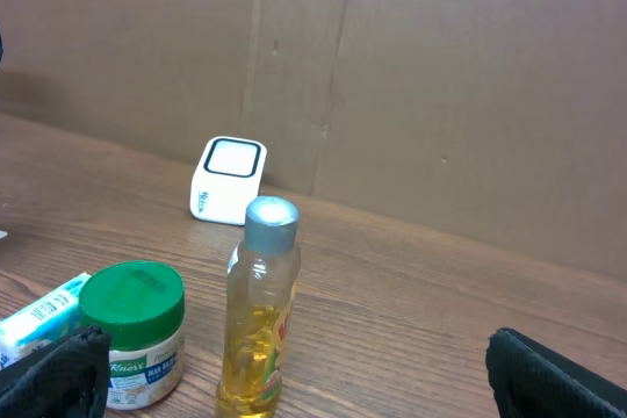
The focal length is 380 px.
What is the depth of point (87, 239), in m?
0.436
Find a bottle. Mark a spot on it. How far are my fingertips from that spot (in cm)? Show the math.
Where the fingertips would meet: at (306, 345), depth: about 9.5 cm
Bottle: at (266, 259), depth: about 21.7 cm
Forward = object depth - fingertip depth = 21.7 - 9.5 = 12.2 cm
Right of the fingertips: about -2.3 cm
Down from the fingertips: about -0.5 cm
Distance = sqrt(forward^2 + right^2 + down^2) = sqrt(12.2^2 + (-2.3)^2 + (-0.5)^2) = 12.4 cm
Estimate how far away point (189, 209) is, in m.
0.544
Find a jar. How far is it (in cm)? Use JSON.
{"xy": [131, 297], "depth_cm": 24.6}
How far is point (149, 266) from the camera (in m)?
0.277
